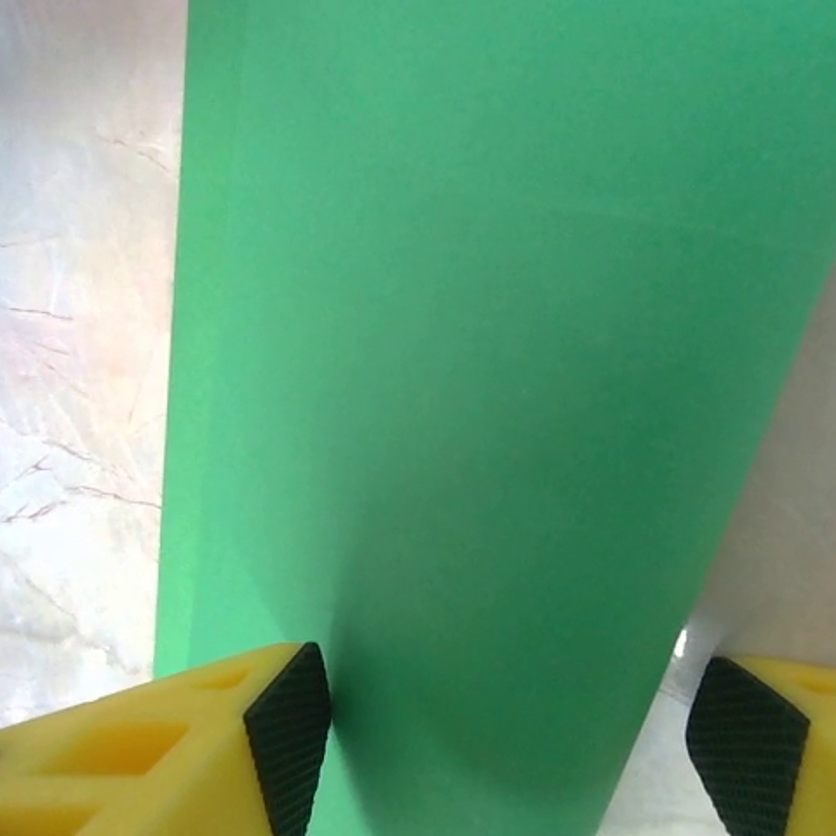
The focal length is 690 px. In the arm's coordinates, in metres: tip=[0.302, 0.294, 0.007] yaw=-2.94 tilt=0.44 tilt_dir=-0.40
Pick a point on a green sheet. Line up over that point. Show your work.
Green sheet: at (509, 248)
Where the gripper would land: (539, 656)
Error right in the picture ≈ -0.003 m
Error up in the picture ≈ 0.057 m
Picture right, in the arm's axes = (cos(yaw), sin(yaw)) = (cos(-2.94), sin(-2.94)) = (-0.980, -0.200)
Picture up, in the arm's axes = (-sin(yaw), cos(yaw)) = (0.200, -0.980)
Move = error right · picture right + error up · picture up = -0.003 · (-0.980, -0.200) + 0.057 · (0.200, -0.980) = (0.014, -0.055) m
New position = tip + move = (0.302, 0.294) + (0.014, -0.055) = (0.316, 0.239) m
Distance to move = √(0.014² + (-0.055)²) = 0.057 m
Lined up before the move (within 0.02 m)? 0.057 ≥ 0.02, so no
